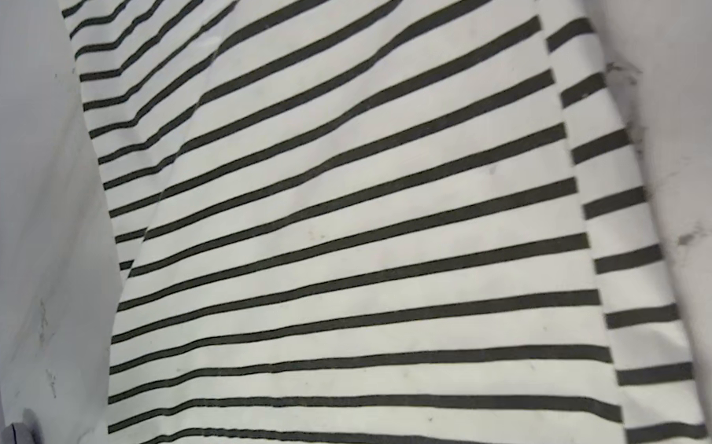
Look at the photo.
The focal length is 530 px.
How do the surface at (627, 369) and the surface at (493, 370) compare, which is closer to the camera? the surface at (627, 369)
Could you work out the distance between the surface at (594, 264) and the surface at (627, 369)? 3.6cm
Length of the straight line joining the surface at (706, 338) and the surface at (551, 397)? 6.2cm
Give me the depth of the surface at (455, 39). 21.1cm
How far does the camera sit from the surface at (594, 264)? 17.3cm
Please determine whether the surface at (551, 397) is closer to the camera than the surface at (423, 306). yes
